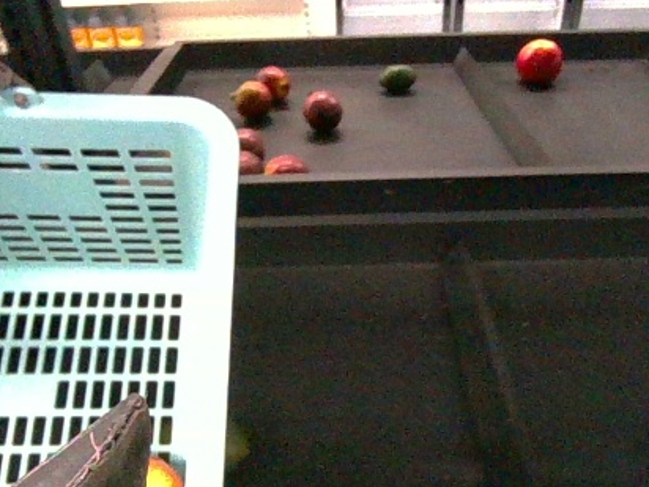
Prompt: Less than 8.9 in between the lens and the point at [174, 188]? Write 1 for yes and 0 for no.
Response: 0

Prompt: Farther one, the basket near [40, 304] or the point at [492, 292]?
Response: The point at [492, 292], by depth.

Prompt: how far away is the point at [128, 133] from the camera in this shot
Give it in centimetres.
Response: About 40.5 cm.

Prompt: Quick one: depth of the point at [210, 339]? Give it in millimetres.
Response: Depth: 319 mm.

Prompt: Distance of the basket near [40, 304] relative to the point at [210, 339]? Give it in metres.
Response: The distance is about 0.263 m.

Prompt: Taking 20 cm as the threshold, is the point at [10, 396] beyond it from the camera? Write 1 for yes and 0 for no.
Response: 1

